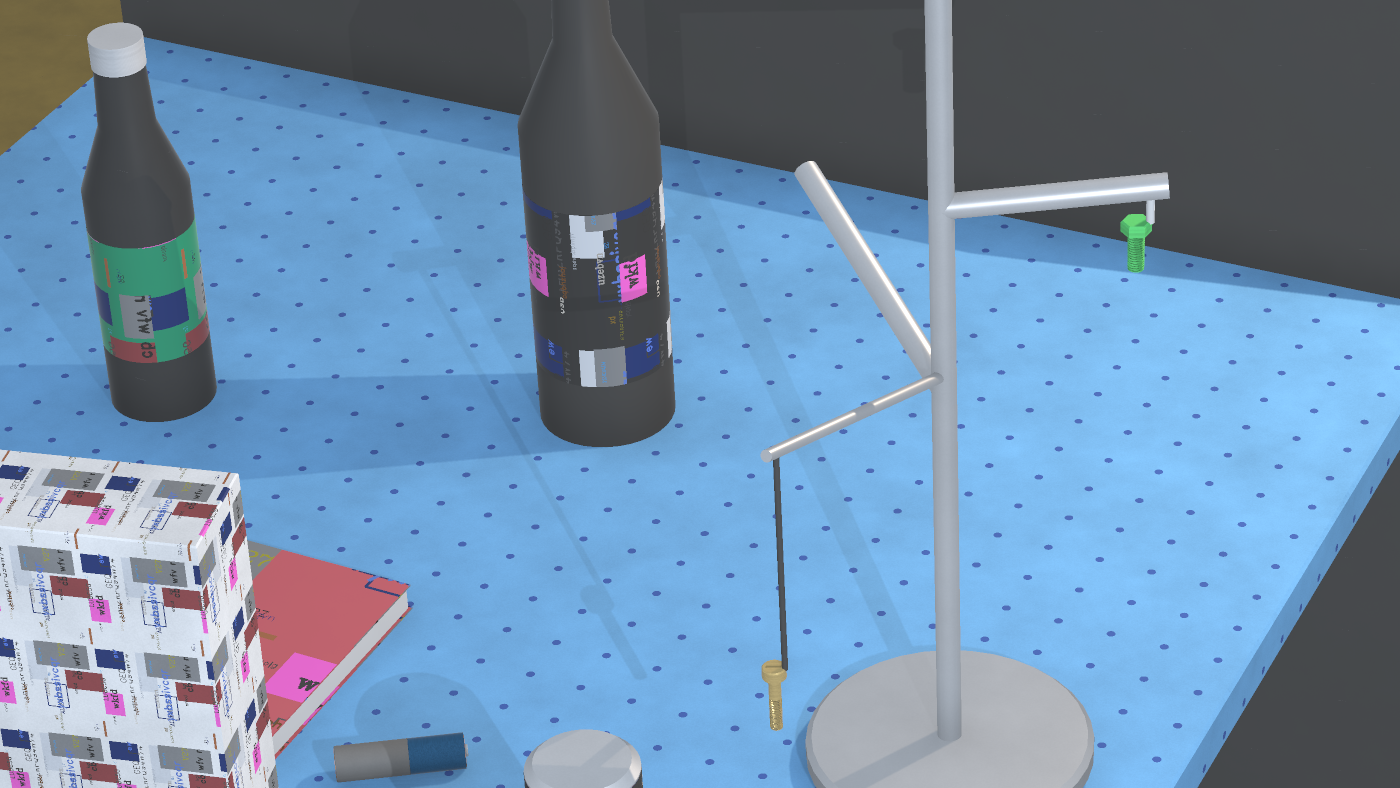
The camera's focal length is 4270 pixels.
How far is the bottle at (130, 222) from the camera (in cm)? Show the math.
Physical size ≈ 5.9 cm
Opposite edges: (86, 229), (194, 214)
Size in pixels = sqrt((194 - 86)^2 + (229 - 214)^2) = 109 px
Distance = focal length * physical size / size in pixels = 4270 * 5.9 / 109 = 231.1 cm
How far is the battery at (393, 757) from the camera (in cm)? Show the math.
Physical size ≈ 6.6 cm
Opposite edges: (335, 764), (467, 750)
Size in pixels = sqrt((467 - 335)^2 + (764 - 750)^2) = 133 px
Distance = focal length * physical size / size in pixels = 4270 * 6.6 / 133 = 211.9 cm
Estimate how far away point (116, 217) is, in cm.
232.9
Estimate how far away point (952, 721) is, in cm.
210.3
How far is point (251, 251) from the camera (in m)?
2.550
